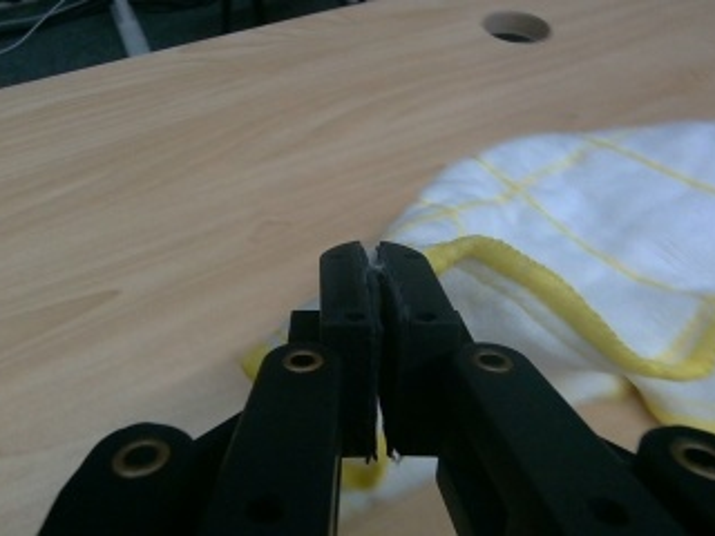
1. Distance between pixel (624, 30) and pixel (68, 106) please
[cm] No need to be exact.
39 cm
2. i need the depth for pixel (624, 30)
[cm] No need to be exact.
37 cm
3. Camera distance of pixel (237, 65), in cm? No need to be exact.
32 cm
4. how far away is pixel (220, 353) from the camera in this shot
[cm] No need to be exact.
19 cm
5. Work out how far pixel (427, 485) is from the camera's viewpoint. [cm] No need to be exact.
16 cm
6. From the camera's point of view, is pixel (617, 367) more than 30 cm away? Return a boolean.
false
